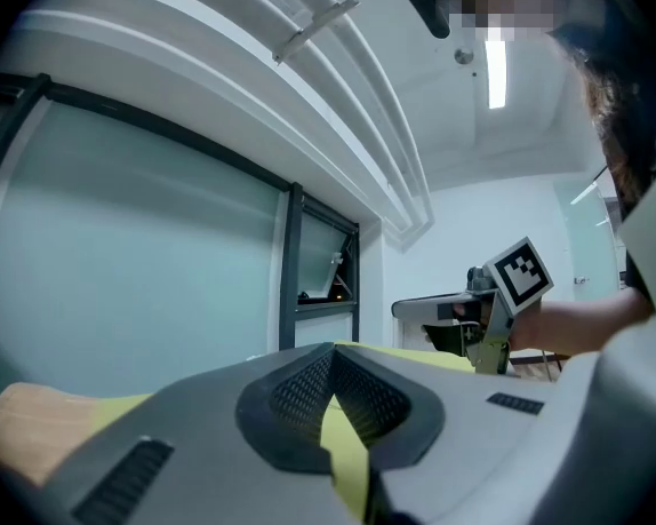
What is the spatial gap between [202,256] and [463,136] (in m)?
3.428

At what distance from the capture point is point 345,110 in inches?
29.52

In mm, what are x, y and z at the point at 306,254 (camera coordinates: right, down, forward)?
(-180, -69, 1462)

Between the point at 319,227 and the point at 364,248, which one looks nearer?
the point at 319,227

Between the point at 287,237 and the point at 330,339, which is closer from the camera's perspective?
the point at 287,237

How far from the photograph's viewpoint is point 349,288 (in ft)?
5.696

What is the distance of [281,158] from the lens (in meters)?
0.885

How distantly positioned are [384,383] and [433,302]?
15.3 cm

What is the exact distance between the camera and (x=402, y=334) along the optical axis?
215.7 cm

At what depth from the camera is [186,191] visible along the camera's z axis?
672mm

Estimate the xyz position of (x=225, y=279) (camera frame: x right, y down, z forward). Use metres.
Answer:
(-0.533, 0.089, 0.827)

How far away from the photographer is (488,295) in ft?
0.480

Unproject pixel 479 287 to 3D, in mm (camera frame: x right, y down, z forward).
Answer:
(178, 30, 162)

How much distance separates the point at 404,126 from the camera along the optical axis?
0.825m

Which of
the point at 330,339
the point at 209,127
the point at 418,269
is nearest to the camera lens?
the point at 209,127

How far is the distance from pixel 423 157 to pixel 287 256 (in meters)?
2.913

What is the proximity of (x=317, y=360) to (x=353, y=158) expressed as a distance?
4.447 ft

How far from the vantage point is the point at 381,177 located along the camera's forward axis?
1427 mm

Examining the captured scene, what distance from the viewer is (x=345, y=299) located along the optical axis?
1.740 metres

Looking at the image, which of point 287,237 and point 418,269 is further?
point 418,269

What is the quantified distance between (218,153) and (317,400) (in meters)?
1.102

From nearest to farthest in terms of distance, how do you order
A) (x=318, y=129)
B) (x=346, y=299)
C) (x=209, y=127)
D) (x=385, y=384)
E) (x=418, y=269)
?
(x=385, y=384), (x=209, y=127), (x=318, y=129), (x=346, y=299), (x=418, y=269)

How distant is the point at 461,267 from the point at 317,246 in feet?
6.318
